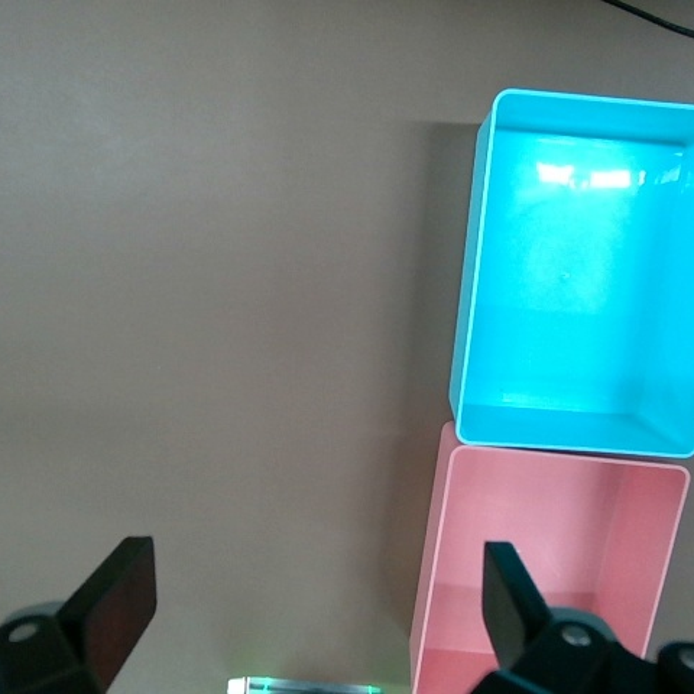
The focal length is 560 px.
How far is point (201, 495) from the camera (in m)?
0.651
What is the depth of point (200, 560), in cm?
66.8
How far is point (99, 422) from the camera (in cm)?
63.1
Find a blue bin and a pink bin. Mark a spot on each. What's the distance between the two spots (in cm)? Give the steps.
Blue bin: at (609, 203), depth: about 59.1 cm
Pink bin: at (590, 524), depth: about 66.3 cm
Offset across the image: about 36.4 cm
Depth offset = 66.3 - 59.1 = 7.2 cm
Distance = sqrt(offset across the image^2 + depth offset^2) = sqrt(36.4^2 + 7.2^2) = 37.1 cm
